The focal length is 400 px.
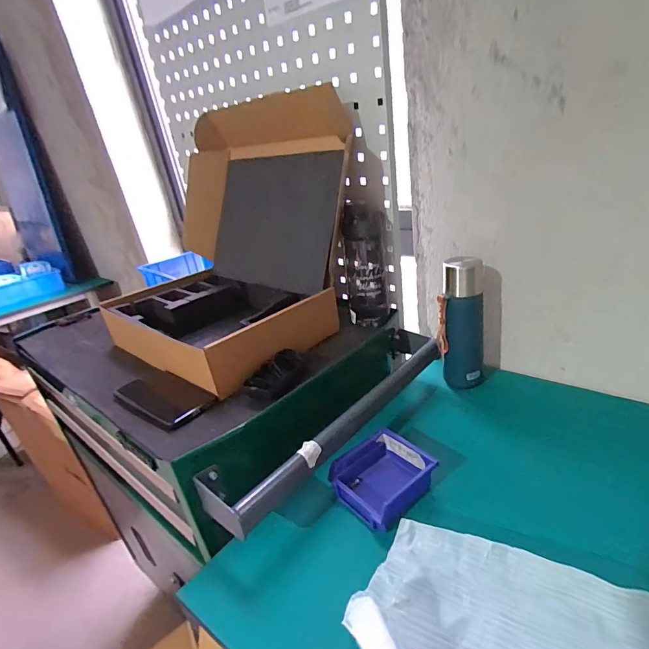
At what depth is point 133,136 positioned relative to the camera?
1.382m

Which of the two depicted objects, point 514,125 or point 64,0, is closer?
point 514,125

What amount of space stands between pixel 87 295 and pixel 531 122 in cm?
173.1

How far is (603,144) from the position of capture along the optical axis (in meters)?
0.513

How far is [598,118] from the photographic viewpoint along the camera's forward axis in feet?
1.661

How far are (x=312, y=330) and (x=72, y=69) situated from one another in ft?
3.799

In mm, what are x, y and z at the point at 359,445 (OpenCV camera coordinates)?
(52, 171, 545)

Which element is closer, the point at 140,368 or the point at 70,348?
the point at 140,368

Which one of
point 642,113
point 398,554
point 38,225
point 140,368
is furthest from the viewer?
point 38,225

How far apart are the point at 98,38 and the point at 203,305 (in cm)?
101.7

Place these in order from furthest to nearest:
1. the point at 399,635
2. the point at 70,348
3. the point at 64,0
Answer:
the point at 64,0 → the point at 70,348 → the point at 399,635

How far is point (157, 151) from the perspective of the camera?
56.57 inches

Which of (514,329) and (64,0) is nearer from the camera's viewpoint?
(514,329)

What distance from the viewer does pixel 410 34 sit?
0.611 m

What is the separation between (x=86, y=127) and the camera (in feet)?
4.326

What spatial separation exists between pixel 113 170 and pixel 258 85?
2.737 feet

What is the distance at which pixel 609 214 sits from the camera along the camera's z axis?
0.534 metres

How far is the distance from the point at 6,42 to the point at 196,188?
3.627ft

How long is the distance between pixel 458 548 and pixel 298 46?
0.760 meters

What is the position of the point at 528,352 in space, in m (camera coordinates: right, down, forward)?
(0.370, 0.051, 0.680)

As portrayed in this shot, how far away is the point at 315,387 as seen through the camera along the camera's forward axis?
1.926 ft

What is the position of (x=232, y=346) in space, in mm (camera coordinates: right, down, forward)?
(-123, 33, 560)

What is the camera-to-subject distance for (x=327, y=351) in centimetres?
69.5
